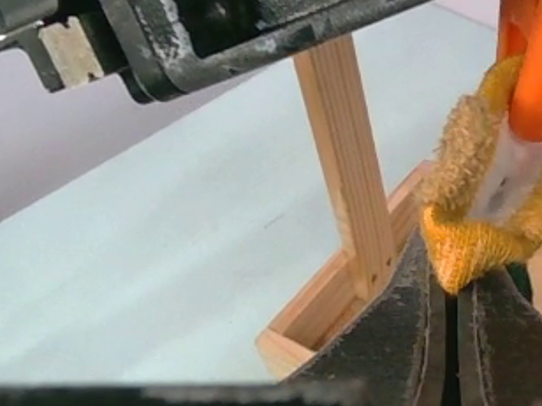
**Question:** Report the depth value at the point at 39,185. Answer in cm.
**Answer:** Roughly 99.7 cm

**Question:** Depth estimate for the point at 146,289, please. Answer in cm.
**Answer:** Roughly 77.1 cm

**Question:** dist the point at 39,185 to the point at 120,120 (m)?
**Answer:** Roughly 0.120 m

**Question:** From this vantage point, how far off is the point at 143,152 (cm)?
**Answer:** Roughly 94.2 cm

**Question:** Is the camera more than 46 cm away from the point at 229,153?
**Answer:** Yes

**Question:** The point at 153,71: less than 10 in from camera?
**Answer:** Yes

